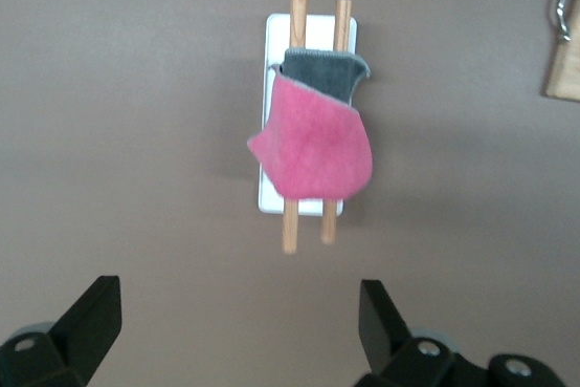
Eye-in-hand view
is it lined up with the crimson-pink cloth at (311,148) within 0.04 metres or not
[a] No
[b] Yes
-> [a]
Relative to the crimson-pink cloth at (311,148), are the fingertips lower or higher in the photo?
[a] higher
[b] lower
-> [b]
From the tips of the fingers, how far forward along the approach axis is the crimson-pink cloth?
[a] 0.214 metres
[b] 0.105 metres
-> [a]
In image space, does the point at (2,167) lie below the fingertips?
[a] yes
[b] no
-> [b]
